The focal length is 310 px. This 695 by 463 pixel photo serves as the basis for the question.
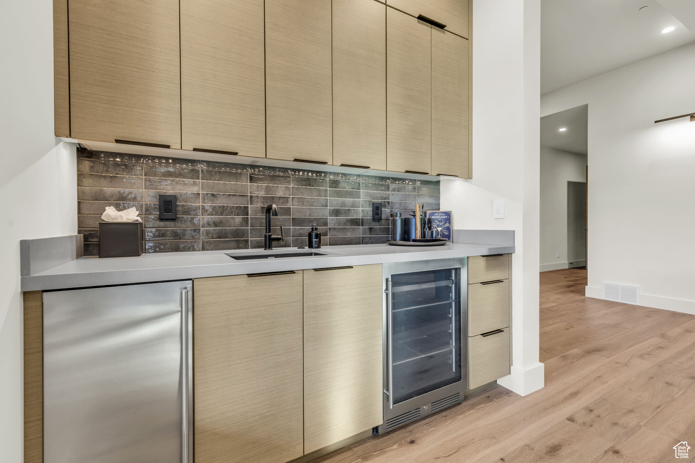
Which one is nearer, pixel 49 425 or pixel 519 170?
pixel 49 425

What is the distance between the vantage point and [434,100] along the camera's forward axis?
226 centimetres

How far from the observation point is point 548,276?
6508 millimetres

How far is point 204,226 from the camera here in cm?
180

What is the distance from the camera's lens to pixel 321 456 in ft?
4.91

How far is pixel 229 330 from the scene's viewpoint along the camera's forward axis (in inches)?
48.4

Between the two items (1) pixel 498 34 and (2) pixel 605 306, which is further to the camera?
(2) pixel 605 306

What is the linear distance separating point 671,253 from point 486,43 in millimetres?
3865

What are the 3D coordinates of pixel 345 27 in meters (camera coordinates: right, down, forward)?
(-0.01, -1.26, 1.90)

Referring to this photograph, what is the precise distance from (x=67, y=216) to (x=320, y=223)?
4.40 feet

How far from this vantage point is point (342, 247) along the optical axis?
2.14 m

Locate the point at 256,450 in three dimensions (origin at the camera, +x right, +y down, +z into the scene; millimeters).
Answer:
(-381, 920, 1290)

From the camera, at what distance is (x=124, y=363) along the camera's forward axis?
108cm

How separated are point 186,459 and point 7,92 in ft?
4.46

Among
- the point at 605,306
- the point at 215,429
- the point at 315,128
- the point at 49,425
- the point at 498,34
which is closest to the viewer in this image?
the point at 49,425

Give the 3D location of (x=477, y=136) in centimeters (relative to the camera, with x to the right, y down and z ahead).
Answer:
(101, -74, 239)

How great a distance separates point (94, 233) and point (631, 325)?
4892 millimetres

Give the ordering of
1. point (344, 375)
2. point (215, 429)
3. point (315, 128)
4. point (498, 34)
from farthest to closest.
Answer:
point (498, 34) → point (315, 128) → point (344, 375) → point (215, 429)

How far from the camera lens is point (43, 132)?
1173 millimetres

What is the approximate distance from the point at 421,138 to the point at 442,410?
1.79 metres

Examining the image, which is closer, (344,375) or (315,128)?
(344,375)

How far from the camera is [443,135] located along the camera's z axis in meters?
2.31

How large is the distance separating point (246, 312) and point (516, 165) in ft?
6.28
